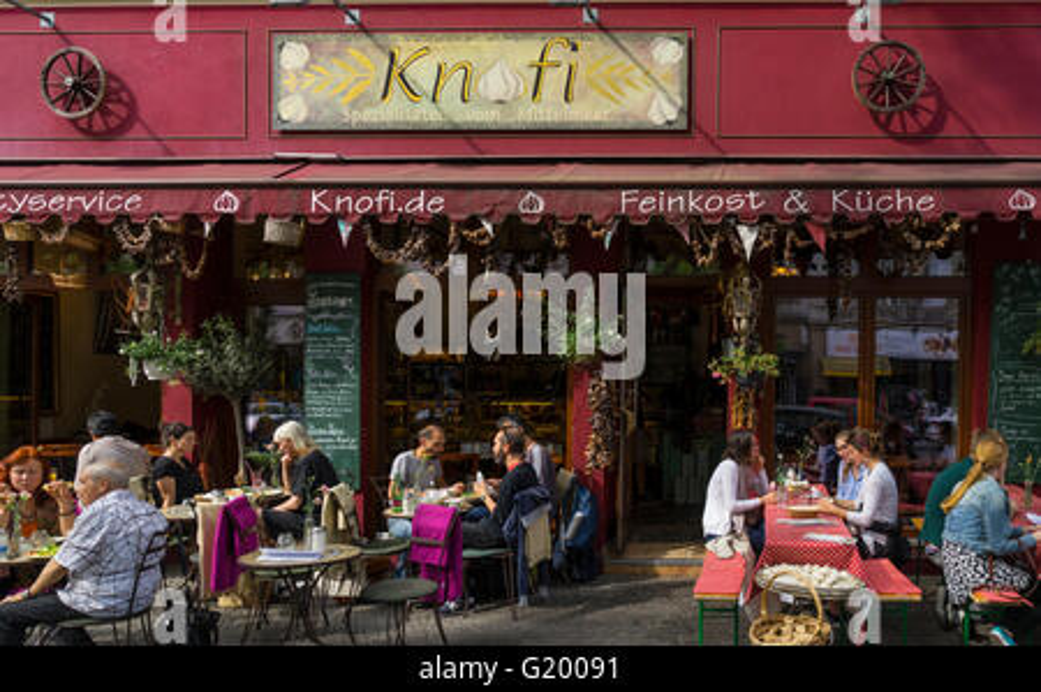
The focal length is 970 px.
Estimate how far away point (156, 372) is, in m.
9.55
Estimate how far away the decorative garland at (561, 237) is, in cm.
920.7
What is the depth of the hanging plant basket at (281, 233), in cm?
939.5
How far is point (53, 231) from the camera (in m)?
9.23
